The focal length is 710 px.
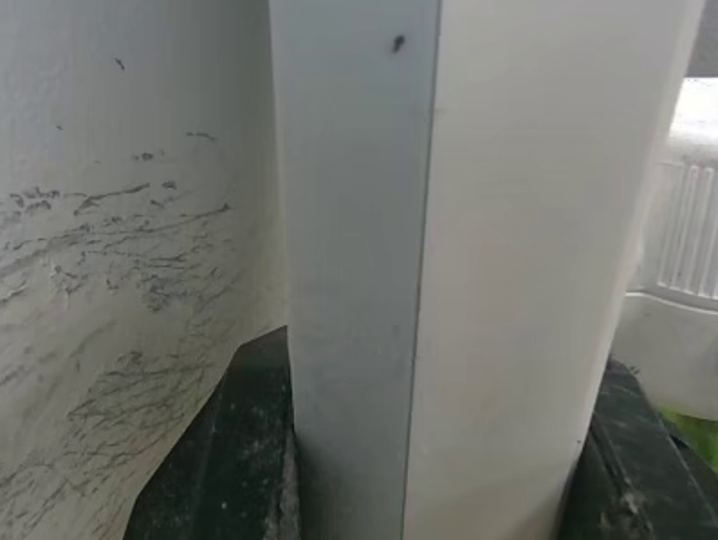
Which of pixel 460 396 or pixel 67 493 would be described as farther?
pixel 67 493

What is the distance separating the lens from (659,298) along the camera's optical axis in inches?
4.05

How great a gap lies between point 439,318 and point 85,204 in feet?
0.16

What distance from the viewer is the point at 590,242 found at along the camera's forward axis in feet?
0.19

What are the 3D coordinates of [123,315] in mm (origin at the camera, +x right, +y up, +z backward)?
(-32, -6, -95)

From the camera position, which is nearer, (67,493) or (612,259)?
(612,259)

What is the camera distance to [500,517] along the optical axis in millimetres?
68

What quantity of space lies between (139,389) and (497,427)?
0.199 ft

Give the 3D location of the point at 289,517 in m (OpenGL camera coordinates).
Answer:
(-0.007, -0.023, -0.065)

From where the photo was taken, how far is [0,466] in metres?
0.08

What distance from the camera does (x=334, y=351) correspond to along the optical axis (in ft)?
0.20

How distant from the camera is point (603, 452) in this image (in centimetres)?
6.6

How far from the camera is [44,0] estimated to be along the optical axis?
0.238ft

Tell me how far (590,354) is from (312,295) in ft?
0.08

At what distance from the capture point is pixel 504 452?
6.4cm

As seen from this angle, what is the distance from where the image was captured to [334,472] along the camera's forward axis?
67 millimetres

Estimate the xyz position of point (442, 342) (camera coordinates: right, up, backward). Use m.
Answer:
(0.007, -0.006, -0.057)

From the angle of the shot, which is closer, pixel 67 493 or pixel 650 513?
pixel 650 513
